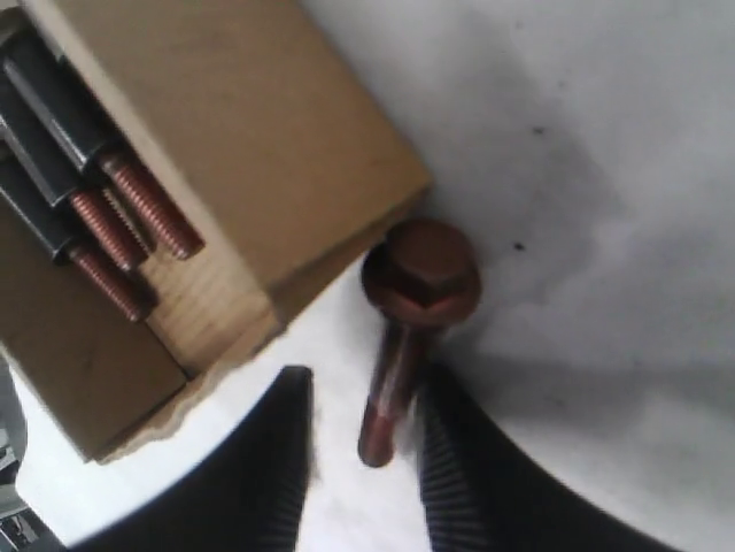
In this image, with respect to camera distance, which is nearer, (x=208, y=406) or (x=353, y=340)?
(x=353, y=340)

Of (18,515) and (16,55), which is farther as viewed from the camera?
(18,515)

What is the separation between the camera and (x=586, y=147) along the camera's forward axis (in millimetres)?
80

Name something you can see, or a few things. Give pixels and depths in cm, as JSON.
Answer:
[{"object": "copper-coloured bolt", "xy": [419, 277], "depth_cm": 9.5}]

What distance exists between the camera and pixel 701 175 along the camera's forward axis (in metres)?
0.07

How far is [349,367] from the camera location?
0.459 ft

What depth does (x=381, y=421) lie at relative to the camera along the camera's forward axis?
12.6 cm

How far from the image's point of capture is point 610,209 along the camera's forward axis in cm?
8.2

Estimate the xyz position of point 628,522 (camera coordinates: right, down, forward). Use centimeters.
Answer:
(4.8, 5.0, 10.6)

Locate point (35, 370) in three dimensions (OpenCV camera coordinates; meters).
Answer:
(-0.107, 0.038, 0.182)

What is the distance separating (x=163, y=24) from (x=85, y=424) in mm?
149

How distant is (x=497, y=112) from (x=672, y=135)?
2.4 cm

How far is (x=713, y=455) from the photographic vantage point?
0.09 m

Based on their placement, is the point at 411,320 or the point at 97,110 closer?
the point at 411,320

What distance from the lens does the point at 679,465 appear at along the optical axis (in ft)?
0.31

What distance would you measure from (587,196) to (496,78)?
2.2 cm

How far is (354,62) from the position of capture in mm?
98

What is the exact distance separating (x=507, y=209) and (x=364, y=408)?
0.241 feet
